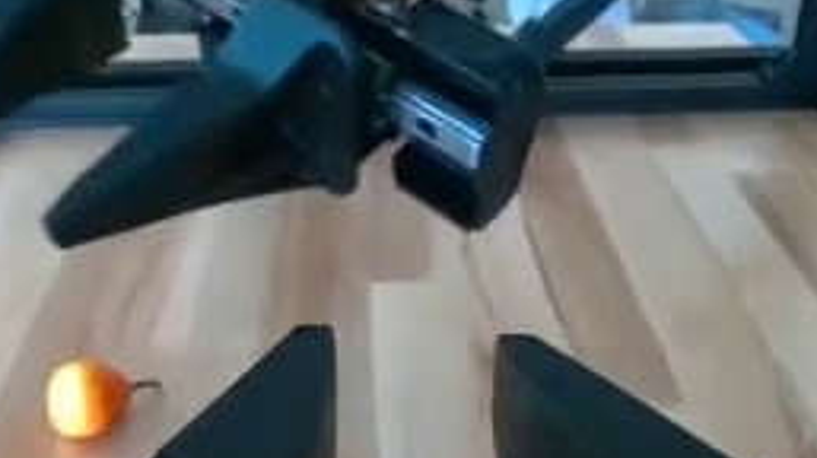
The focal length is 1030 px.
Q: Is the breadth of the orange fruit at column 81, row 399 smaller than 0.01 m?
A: no
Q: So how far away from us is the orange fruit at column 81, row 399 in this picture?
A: 0.424 m
